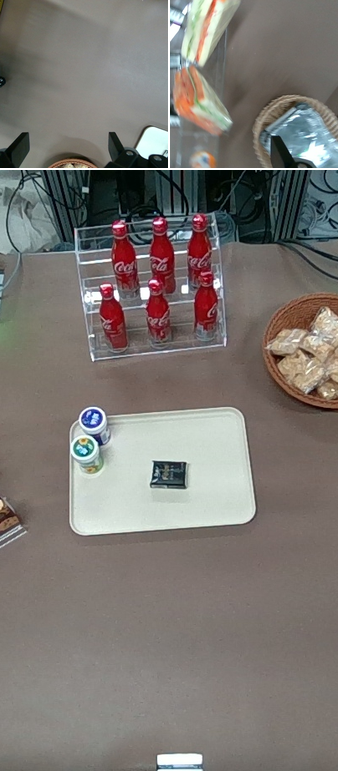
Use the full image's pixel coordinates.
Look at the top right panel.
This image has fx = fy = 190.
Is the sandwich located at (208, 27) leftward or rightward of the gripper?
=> Left.
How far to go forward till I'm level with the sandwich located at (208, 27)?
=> Approx. 0.155m.
